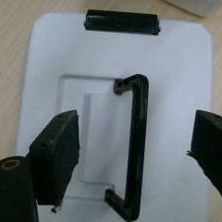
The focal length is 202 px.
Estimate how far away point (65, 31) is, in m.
0.190
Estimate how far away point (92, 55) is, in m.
0.188
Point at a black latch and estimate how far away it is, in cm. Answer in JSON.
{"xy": [123, 20], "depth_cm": 18.6}
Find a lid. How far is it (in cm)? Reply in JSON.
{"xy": [181, 75], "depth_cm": 18.6}
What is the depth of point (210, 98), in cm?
18.5
